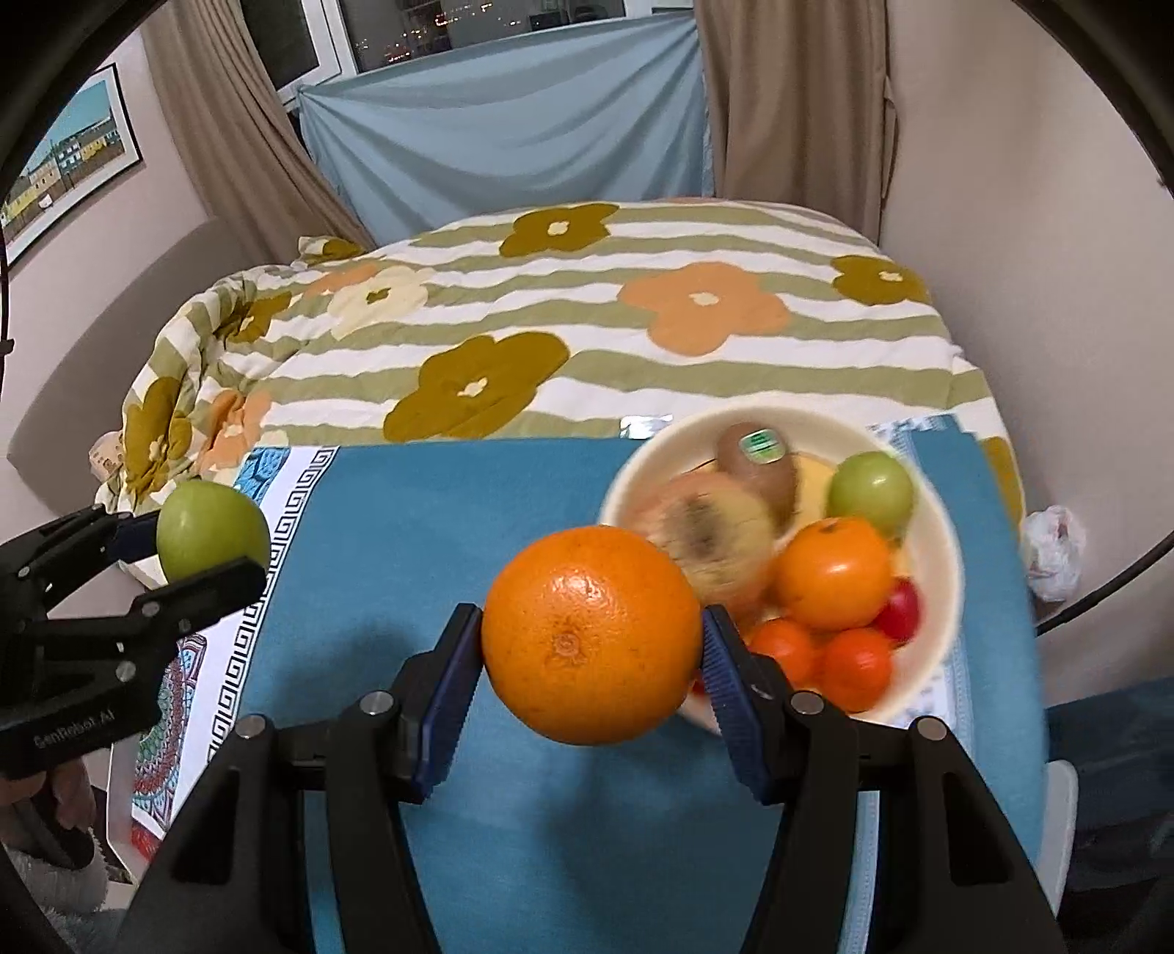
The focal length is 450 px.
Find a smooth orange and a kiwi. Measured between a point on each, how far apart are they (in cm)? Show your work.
Smooth orange: at (593, 621), depth: about 9.7 cm
Kiwi: at (756, 455), depth: about 22.9 cm
Difference in the image plane: about 10.2 cm
Depth difference = 22.9 - 9.7 = 13.2 cm
Straight-line distance = sqrt(difference in the image plane^2 + depth difference^2) = sqrt(10.2^2 + 13.2^2) = 16.7 cm
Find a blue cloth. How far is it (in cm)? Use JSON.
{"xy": [621, 124], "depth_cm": 99.8}
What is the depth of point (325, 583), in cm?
27.1
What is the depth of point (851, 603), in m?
0.169
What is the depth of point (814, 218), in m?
0.880
